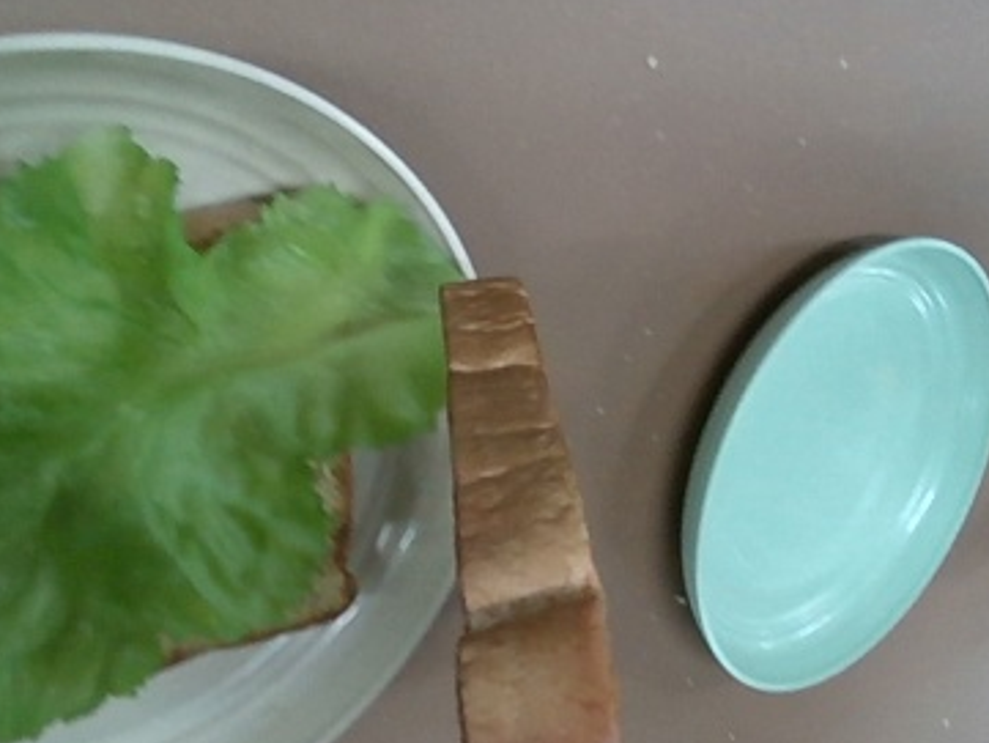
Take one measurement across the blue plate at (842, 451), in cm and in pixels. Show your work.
Physical size ≈ 19.8 cm
Edges: (734, 673), (949, 244)
Size in the image = sqrt((949 - 734)^2 + (673 - 244)^2) = 480 px
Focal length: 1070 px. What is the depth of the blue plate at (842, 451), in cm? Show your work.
Distance = focal length * physical size / size in the image = 1070 * 19.8 / 480 = 44.1 cm
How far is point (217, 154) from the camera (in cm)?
24.7
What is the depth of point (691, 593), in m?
0.401
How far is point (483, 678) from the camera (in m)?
0.123
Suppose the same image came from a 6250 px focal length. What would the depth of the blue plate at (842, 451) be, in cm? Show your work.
Distance = focal length * physical size / size in the image = 6250 * 19.8 / 480 = 257.8 cm
